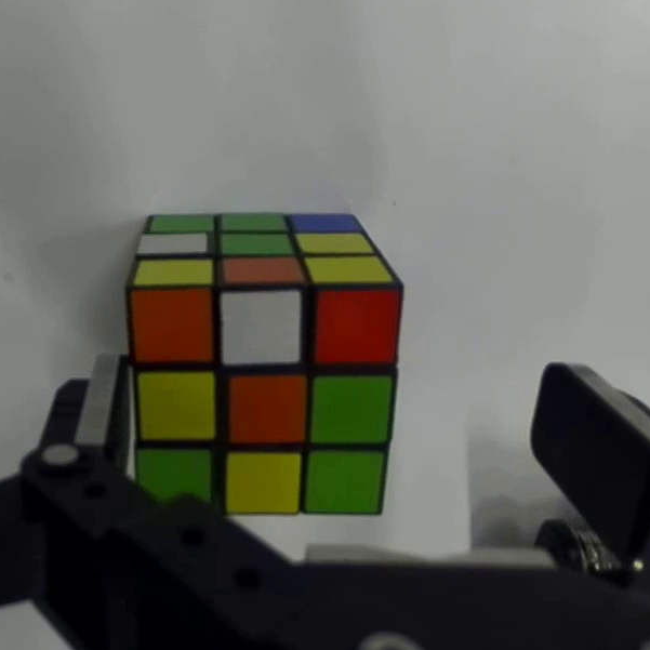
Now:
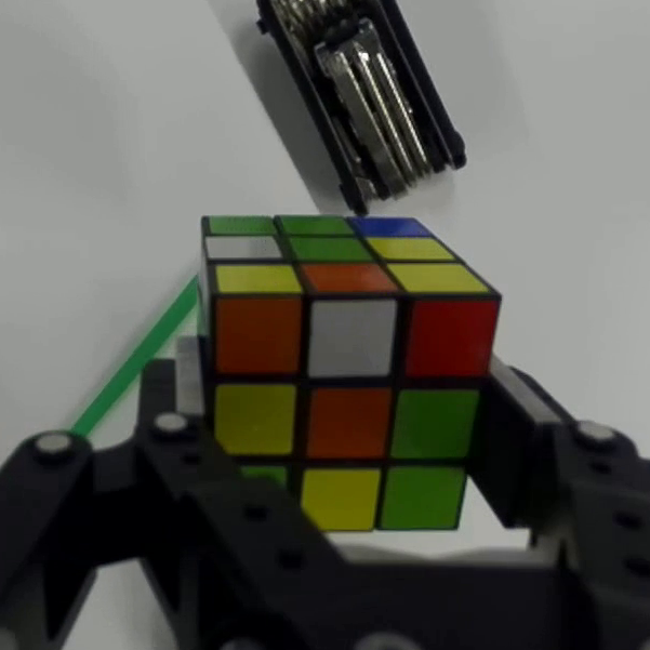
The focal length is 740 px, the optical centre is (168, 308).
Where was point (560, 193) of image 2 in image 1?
out of view
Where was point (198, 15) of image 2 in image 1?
[452, 467]
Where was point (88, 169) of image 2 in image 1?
hidden
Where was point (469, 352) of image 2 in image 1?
moved
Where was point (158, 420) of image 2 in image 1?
on the gripper
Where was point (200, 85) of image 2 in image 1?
[413, 535]
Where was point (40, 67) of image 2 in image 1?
hidden
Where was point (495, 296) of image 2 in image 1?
moved
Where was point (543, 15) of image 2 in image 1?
out of view
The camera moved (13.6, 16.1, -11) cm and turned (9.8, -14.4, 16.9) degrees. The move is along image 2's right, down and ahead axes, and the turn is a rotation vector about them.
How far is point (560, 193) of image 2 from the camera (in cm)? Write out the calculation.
In image 1: out of view, so can't triangulate
Depth by eye: about 28.0 cm
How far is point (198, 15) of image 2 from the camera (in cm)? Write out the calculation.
In image 1: (452, 467)
Lens distortion: small
With the camera's turn undone = (452, 467) rotated by (-9.8, 14.4, -16.9) degrees = (777, 500)
Parallax in x = 777 - 198 = 579 px
Pixels from centre = 777 - 168 = 609 px
Depth = (focal length * move right - pixels from centre * move ahead) / parallax = (740 * 13.6 - 609 * (-11)) / 579 = (10064 - (-6699)) / 579 = 16763 / 579 = 29.0 cm
